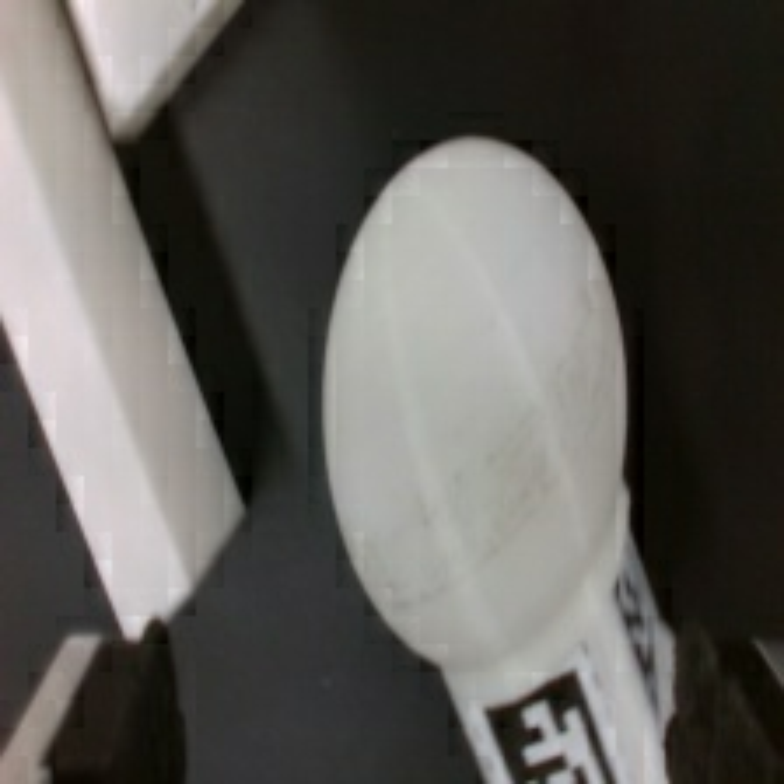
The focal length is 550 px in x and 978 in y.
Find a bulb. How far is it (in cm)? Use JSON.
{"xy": [474, 386], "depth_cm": 8.6}
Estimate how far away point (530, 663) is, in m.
0.100
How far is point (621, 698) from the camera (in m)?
0.102
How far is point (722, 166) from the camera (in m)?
0.128
